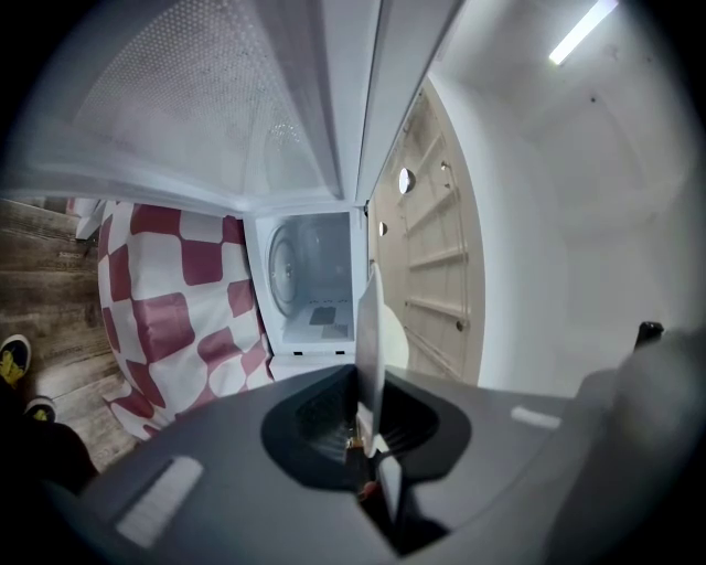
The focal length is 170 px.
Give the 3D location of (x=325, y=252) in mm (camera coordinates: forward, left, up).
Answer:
(586, 107, 107)

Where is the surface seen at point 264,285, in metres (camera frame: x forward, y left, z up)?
(0.340, 0.202, -0.007)

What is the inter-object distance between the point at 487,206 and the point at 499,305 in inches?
38.61

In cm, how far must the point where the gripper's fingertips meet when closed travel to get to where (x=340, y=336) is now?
32.4

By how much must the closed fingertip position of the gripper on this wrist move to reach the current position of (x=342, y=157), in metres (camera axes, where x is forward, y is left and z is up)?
(0.011, 0.019, 0.159)

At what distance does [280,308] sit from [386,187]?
5.801m

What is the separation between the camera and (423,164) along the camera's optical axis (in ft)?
12.212

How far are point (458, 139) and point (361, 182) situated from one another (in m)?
2.104

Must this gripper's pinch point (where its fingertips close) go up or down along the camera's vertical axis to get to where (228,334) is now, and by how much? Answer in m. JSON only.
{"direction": "down", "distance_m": 0.045}

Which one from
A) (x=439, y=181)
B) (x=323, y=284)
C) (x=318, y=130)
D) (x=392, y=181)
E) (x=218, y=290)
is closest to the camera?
(x=318, y=130)

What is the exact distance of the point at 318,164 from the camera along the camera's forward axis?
13.9 cm

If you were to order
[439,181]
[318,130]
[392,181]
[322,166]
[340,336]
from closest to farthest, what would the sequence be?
[318,130] → [322,166] → [340,336] → [439,181] → [392,181]

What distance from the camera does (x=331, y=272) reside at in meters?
0.610

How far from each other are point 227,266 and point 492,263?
74.03 inches

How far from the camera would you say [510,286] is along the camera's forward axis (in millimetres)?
1346

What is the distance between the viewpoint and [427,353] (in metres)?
4.073

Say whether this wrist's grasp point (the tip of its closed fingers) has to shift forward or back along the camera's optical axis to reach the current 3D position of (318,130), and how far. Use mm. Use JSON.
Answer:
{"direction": "back", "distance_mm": 23}

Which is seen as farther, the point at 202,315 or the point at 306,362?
the point at 306,362

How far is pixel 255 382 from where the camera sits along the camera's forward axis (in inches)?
12.20

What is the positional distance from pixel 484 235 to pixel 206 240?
1865 millimetres

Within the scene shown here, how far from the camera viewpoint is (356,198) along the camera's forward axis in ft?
0.762

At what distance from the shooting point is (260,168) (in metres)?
0.128

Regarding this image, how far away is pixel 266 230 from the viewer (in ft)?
1.083

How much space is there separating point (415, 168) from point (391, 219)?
175.9 centimetres

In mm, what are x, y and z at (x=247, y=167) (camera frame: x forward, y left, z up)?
(120, 100, 106)

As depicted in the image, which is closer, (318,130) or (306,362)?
(318,130)

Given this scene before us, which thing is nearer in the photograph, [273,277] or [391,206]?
[273,277]
